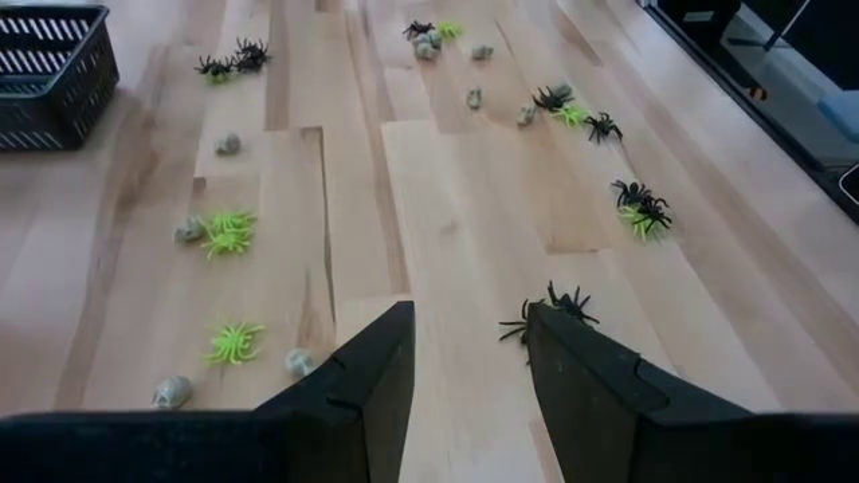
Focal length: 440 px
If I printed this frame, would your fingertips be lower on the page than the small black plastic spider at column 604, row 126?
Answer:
yes
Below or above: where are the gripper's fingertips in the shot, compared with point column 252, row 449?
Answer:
above
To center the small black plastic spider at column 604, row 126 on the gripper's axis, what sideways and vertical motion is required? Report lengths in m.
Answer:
right: 0.126 m, up: 0.026 m
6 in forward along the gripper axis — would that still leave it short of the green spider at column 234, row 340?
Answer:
no
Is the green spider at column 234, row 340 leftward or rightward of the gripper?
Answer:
left
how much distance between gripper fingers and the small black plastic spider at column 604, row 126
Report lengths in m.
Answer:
0.292 m
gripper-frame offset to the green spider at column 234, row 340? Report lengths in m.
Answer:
left: 0.113 m, down: 0.066 m, forward: 0.095 m
